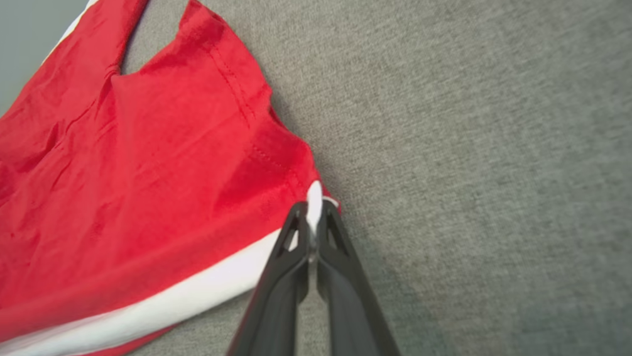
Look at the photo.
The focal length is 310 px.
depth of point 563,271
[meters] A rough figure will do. about 0.08 m
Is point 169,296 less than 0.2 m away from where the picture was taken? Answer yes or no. yes
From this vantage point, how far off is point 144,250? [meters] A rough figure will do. about 0.15 m
